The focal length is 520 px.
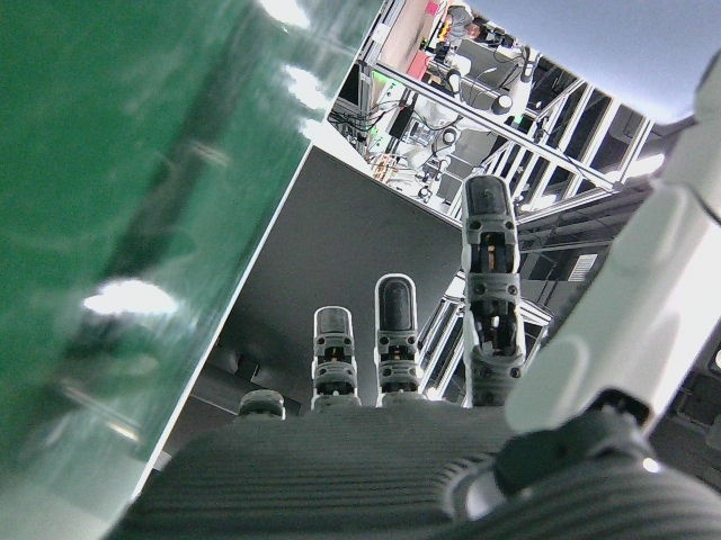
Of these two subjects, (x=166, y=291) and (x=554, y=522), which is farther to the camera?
(x=166, y=291)

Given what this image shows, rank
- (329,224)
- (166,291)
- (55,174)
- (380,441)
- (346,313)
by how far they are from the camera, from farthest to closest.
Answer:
(329,224) → (346,313) → (166,291) → (380,441) → (55,174)

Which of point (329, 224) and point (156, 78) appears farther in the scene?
point (329, 224)

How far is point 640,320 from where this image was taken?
0.290 ft

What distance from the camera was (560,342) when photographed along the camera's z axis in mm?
96

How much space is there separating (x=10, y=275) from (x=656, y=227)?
10.6 cm

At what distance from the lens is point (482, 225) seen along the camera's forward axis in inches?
7.91

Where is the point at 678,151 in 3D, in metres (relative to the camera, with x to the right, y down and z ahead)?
(0.060, -0.023, 0.099)

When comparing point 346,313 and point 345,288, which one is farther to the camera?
point 345,288

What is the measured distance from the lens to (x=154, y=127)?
0.310 feet

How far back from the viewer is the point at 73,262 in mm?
92

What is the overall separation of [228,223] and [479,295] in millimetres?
94

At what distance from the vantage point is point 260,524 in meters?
0.087

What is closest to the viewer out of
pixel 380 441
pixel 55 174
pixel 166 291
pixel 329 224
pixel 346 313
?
pixel 55 174

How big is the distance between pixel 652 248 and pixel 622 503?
43 millimetres

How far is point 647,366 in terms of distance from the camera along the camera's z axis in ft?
0.289

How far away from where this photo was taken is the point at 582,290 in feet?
0.342

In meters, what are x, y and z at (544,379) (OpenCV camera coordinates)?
(0.033, 0.019, 0.096)

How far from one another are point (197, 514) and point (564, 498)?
60 mm

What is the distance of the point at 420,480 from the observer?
93 mm

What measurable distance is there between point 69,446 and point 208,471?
0.057m

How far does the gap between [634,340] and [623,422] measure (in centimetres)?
1.4

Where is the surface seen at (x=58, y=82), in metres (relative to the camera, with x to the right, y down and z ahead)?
(-0.043, -0.027, 0.074)
